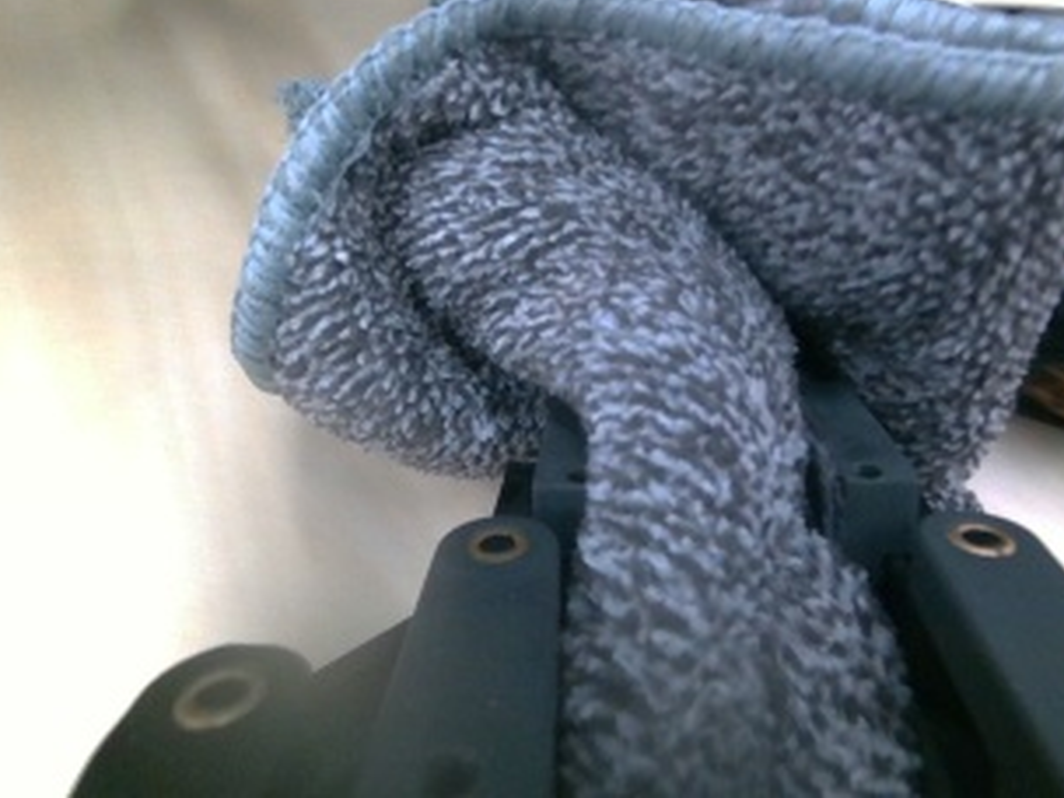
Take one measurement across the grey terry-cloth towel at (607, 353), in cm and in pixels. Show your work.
Real size: about 8.5 cm
Edges: (245, 259), (983, 452)
Size in pixels = sqrt((983 - 245)^2 + (452 - 259)^2) = 763 px
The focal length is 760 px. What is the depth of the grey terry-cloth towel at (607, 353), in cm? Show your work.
Distance from the camera = focal length * real size / size in pixels = 760 * 8.5 / 763 = 8.5 cm
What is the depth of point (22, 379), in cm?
13.7
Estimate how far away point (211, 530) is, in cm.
12.4
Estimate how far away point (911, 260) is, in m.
0.08
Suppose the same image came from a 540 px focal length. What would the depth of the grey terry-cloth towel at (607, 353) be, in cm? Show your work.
Distance from the camera = focal length * real size / size in pixels = 540 * 8.5 / 763 = 6.0 cm
